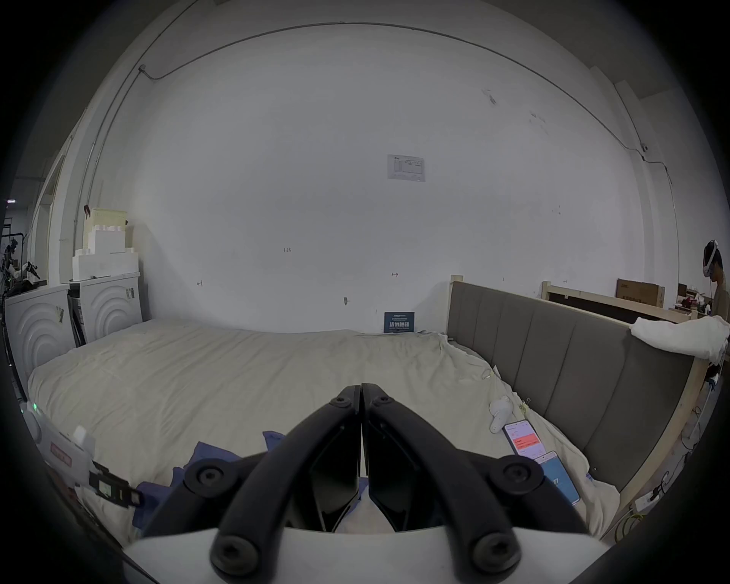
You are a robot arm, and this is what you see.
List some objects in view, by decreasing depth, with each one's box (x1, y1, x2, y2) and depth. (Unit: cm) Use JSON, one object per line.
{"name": "dark blue box", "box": [384, 312, 414, 333], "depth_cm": 123.4}
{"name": "smartphone", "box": [503, 420, 546, 460], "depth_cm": 33.6}

